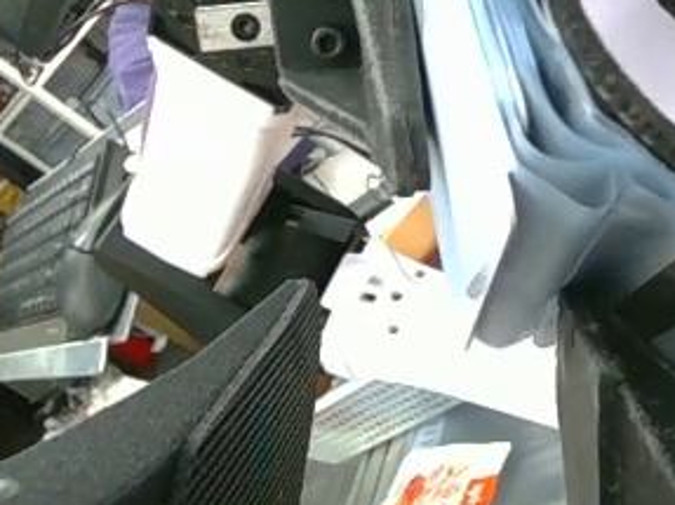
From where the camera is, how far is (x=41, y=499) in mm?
76

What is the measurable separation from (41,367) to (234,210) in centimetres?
34.0

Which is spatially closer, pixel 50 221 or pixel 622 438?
pixel 622 438

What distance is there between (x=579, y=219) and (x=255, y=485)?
4.2 cm

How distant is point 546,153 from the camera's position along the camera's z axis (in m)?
0.092

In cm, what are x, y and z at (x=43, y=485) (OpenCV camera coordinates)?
(-2.1, 1.7, 8.0)

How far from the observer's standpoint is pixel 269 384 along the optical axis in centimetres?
11.2

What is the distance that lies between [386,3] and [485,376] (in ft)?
1.239

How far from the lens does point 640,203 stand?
0.087m

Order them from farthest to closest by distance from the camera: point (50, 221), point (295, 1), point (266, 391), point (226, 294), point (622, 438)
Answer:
point (50, 221) → point (226, 294) → point (295, 1) → point (266, 391) → point (622, 438)

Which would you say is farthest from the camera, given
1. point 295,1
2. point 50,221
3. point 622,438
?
point 50,221

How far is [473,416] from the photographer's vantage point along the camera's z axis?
0.904m

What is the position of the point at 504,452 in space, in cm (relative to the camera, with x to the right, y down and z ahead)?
(13.8, 16.2, 82.8)

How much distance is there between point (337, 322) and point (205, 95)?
0.170 meters

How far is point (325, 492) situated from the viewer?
1.060 meters

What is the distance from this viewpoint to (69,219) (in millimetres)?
756

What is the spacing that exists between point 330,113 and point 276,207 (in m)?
0.359

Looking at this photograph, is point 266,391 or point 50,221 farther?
point 50,221

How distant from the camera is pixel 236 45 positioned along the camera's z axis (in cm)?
21.1

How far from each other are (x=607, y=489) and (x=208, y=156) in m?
0.360

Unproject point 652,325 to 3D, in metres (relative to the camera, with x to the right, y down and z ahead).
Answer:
(0.036, 0.008, 0.113)

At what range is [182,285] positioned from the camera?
1.696 feet
